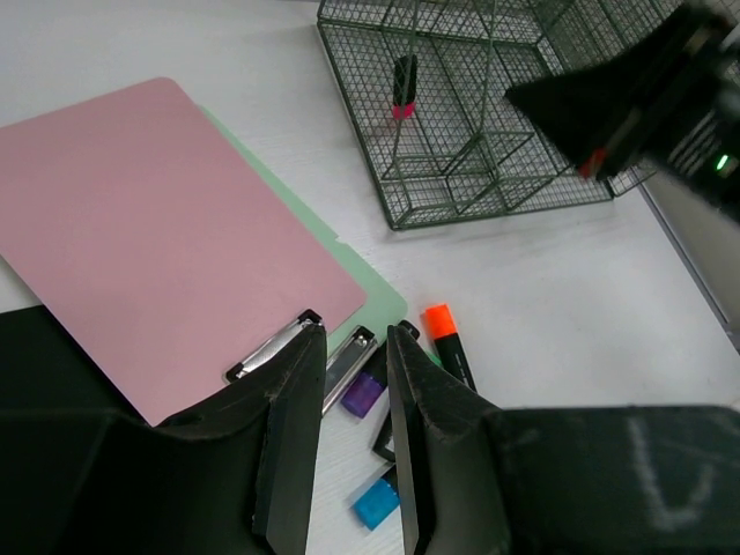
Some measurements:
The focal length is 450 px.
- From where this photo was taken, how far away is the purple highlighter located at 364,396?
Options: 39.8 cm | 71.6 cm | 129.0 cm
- 39.8 cm
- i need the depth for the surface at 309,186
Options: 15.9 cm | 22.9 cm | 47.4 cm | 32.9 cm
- 47.4 cm
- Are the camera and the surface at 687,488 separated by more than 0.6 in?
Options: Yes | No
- Yes
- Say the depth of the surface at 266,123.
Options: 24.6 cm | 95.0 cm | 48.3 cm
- 48.3 cm
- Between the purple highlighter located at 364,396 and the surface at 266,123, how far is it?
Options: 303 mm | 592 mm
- 303 mm
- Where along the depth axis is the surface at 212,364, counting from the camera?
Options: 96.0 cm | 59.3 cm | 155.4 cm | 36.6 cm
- 36.6 cm
